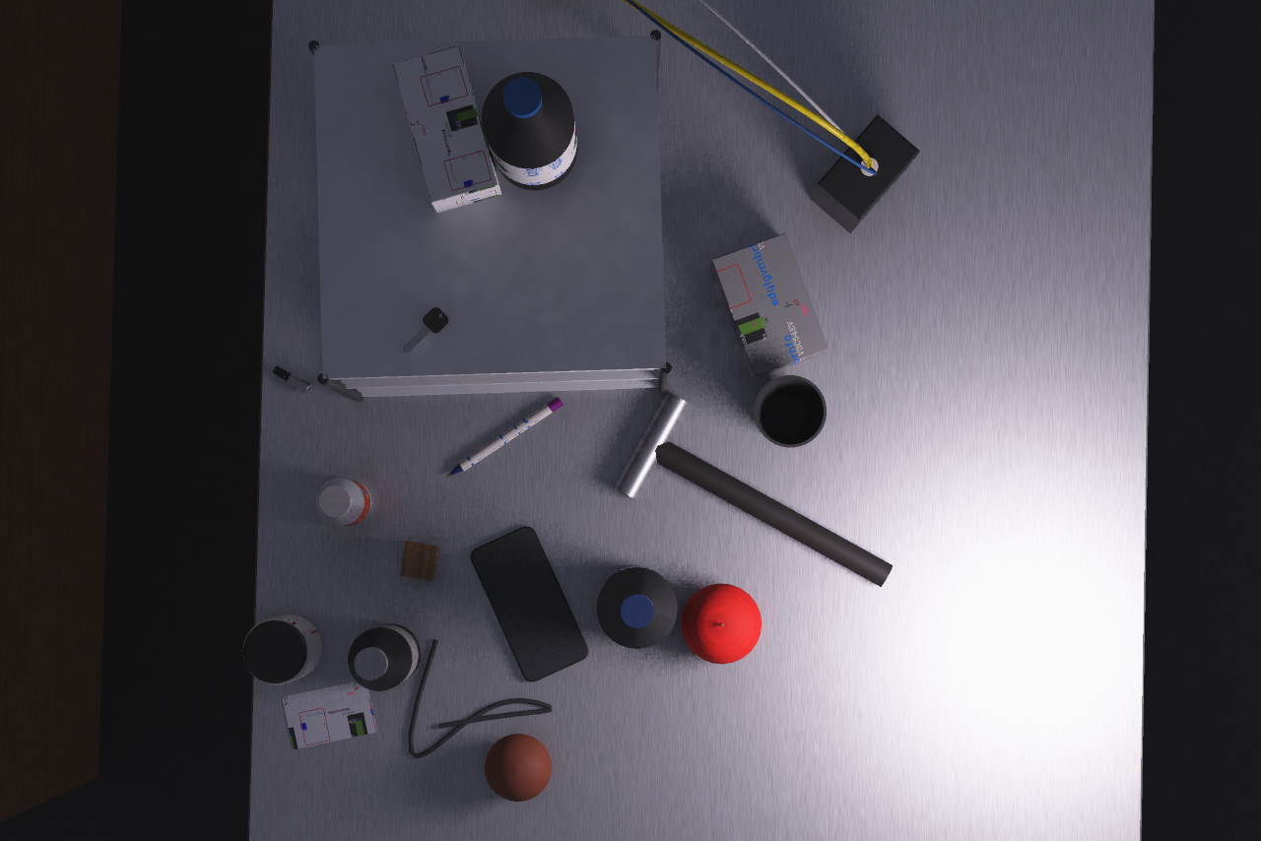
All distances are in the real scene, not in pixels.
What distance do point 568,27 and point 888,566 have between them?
63.1 centimetres

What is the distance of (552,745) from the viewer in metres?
2.871

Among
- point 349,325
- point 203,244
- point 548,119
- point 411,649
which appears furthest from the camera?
point 203,244

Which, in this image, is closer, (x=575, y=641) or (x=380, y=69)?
(x=380, y=69)

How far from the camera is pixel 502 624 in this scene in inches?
112.91

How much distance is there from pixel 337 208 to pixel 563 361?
243 mm

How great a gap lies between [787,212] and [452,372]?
0.497 metres

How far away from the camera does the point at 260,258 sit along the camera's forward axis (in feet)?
12.382

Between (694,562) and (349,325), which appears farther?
(694,562)

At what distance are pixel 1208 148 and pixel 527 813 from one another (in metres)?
1.463

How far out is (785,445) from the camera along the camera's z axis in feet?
9.136

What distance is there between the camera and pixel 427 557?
2839 mm

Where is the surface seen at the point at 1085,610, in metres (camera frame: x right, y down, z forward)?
(0.456, 0.190, 2.877)

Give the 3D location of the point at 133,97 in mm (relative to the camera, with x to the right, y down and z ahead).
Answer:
(-655, -426, 3783)

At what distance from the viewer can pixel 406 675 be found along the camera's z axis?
273.7 centimetres

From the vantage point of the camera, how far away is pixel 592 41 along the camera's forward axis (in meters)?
2.560

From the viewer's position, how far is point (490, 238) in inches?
100.51

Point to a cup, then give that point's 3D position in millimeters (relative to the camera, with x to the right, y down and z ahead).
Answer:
(790,411), at (161, -9, 2881)
